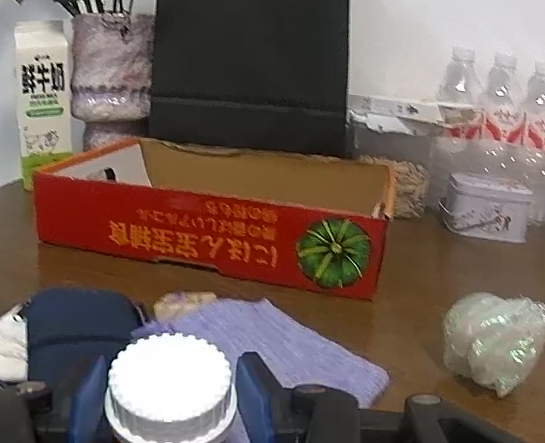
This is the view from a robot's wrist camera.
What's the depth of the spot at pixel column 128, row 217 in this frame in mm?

452 millimetres.

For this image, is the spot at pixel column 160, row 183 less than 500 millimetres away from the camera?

No.

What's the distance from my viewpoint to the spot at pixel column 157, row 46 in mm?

649 millimetres.

